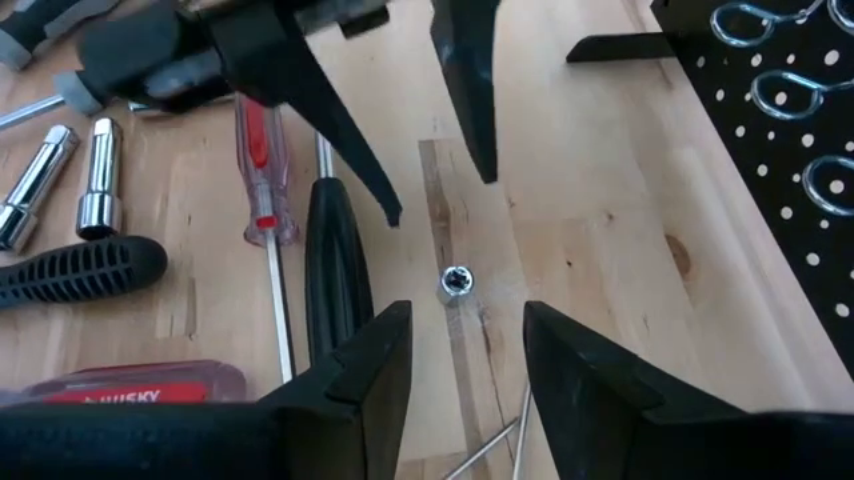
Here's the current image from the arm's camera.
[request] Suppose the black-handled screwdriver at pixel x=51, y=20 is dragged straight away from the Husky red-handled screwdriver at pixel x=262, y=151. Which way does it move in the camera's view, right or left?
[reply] left
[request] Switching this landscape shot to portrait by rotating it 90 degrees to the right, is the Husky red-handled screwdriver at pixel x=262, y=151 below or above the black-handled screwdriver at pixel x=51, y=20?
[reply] below
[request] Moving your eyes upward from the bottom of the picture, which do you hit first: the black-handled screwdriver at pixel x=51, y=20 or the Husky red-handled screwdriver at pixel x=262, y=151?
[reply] the Husky red-handled screwdriver
